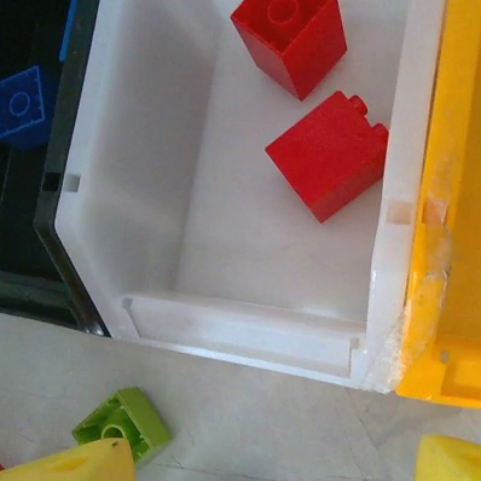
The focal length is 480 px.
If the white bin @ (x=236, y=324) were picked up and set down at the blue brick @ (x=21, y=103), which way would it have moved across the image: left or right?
left
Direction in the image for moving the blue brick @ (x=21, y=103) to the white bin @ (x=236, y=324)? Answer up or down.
down
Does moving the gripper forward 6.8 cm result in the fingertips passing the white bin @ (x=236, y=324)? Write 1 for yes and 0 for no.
0
